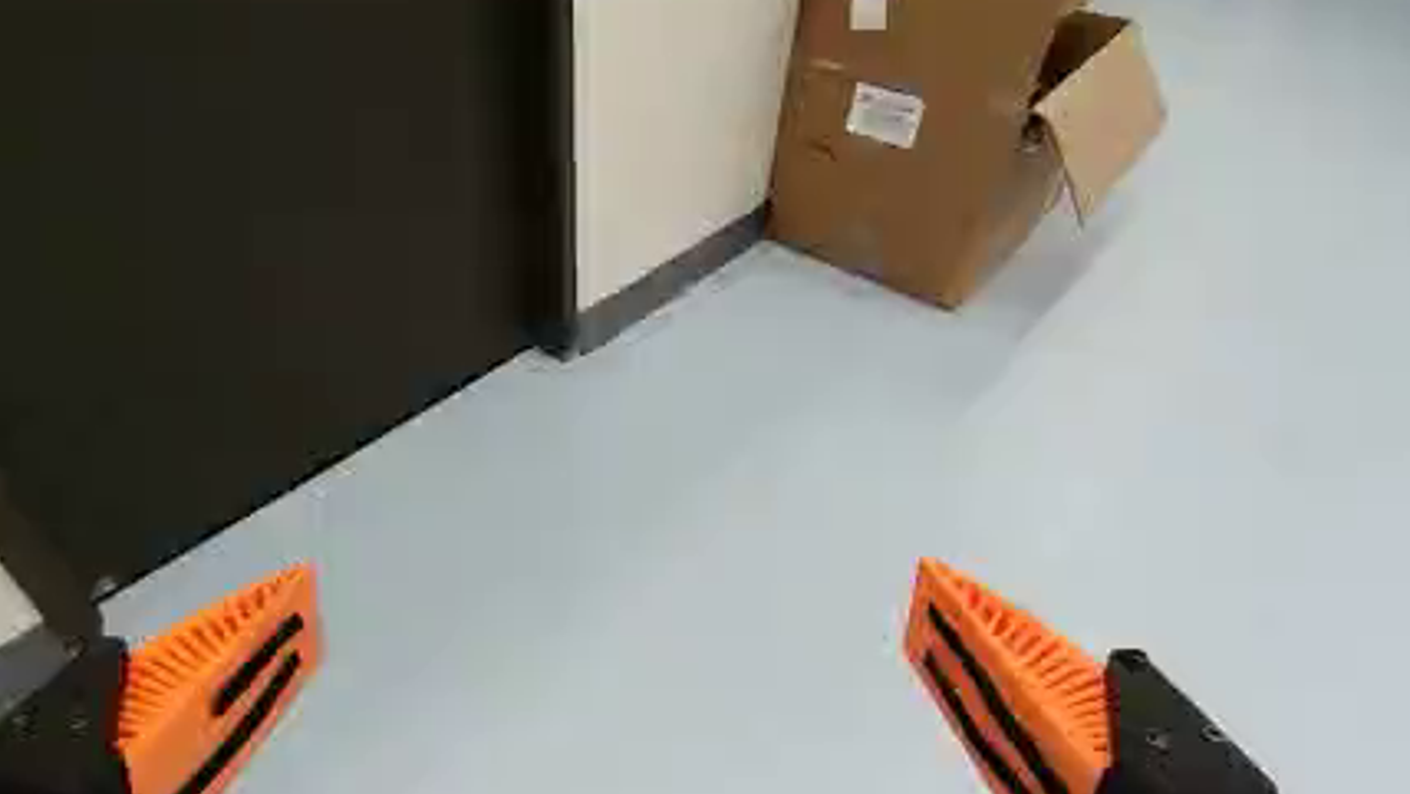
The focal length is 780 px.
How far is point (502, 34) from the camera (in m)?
1.175
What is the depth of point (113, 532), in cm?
106.2
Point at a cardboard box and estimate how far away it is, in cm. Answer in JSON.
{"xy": [957, 93], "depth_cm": 142.5}
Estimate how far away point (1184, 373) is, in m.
1.530
